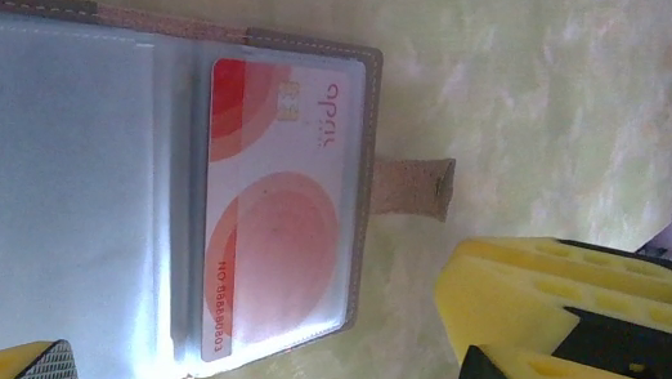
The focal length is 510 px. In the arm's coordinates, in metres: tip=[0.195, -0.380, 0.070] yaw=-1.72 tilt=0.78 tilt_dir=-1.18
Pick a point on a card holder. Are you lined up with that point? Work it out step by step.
Card holder: pixel (135, 186)
Where the gripper would land, going straight down: (154, 275)
Offset right in the picture ~ -0.005 m
Offset up in the picture ~ 0.024 m
Picture right, in the arm's axes = (cos(yaw), sin(yaw)) = (cos(-1.72), sin(-1.72)) = (-0.149, -0.989)
Picture up, in the arm's axes = (-sin(yaw), cos(yaw)) = (0.989, -0.149)
Move = offset right * picture right + offset up * picture up = -0.005 * (-0.149, -0.989) + 0.024 * (0.989, -0.149) = (0.024, 0.001) m
New position = tip + move = (0.195, -0.380) + (0.024, 0.001) = (0.219, -0.379) m
Length of the move = sqrt(0.024**2 + 0.001**2) = 0.024 m
Lined up (within 0.02 m)? 0.024 >= 0.02, so no
